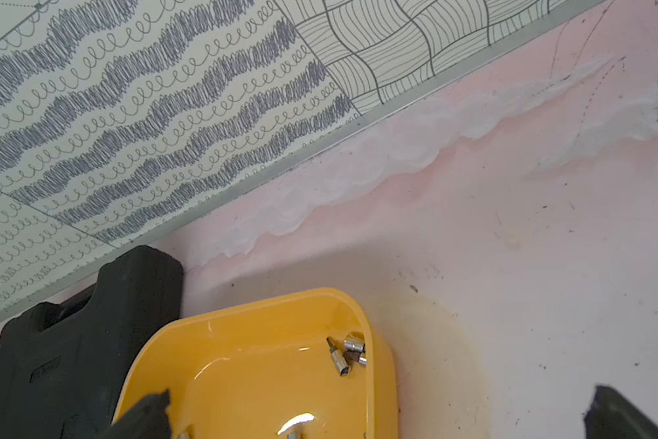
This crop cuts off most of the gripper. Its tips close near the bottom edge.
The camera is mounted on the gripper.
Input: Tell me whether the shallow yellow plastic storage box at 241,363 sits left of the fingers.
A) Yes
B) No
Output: A
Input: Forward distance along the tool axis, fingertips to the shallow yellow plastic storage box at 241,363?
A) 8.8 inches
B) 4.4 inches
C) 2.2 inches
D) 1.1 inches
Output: A
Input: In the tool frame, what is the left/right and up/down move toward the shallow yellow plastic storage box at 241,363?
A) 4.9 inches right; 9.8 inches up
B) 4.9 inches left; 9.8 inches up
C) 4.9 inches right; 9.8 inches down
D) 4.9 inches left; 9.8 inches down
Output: D
